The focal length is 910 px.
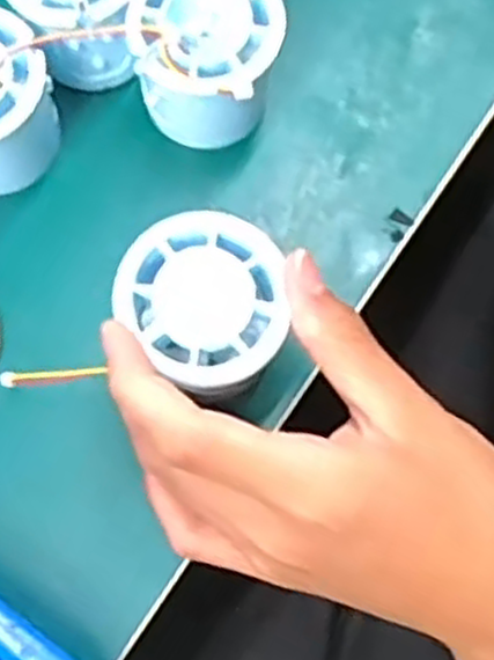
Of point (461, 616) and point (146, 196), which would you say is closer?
point (461, 616)

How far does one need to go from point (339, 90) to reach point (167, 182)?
0.265 ft

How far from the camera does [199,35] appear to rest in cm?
32.9

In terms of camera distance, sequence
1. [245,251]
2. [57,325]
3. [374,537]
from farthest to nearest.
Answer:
[57,325] > [245,251] > [374,537]

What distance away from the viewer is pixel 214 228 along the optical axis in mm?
302

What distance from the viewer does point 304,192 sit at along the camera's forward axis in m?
0.363

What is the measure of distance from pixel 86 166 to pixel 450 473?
7.38 inches

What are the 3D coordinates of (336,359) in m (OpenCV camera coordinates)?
(0.027, 0.009, 0.286)

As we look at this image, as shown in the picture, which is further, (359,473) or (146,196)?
(146,196)

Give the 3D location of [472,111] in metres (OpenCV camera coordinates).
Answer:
(0.090, -0.088, 0.371)

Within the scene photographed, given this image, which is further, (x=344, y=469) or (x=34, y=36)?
(x=34, y=36)

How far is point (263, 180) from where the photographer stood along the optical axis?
0.364 m

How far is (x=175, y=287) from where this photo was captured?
0.967ft

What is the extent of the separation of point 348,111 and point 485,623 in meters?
0.201

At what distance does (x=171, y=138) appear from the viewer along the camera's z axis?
36.6cm

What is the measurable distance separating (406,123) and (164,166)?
9.9cm

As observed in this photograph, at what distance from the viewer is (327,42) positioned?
0.378 m

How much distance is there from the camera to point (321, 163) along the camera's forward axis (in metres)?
0.366

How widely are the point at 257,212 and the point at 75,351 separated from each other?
0.091m

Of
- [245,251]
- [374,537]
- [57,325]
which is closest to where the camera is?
[374,537]

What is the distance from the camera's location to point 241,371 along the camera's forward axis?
0.945ft

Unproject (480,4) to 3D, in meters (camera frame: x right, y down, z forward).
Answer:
(0.097, -0.136, 0.385)
